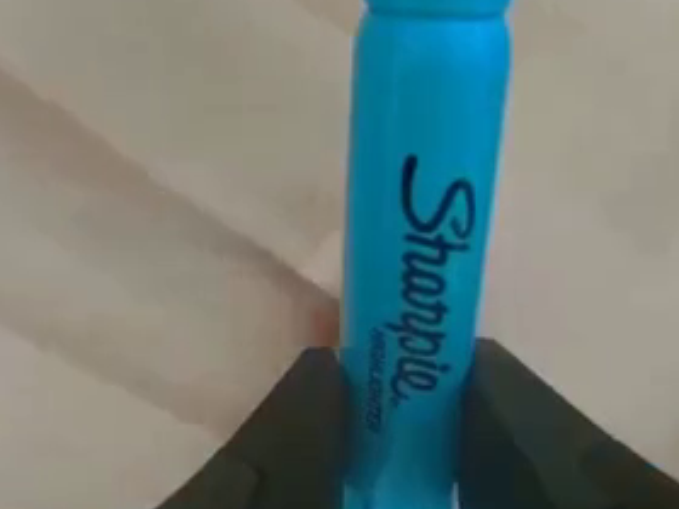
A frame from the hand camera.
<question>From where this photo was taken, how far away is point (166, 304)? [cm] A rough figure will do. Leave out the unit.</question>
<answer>17</answer>
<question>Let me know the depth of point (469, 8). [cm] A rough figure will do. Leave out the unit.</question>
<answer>7</answer>
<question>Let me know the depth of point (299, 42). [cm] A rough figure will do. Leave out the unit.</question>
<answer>15</answer>
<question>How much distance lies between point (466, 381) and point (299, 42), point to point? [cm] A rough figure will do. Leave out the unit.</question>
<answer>8</answer>
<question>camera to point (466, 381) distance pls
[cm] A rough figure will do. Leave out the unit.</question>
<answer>9</answer>
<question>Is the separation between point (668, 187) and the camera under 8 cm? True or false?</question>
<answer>false</answer>
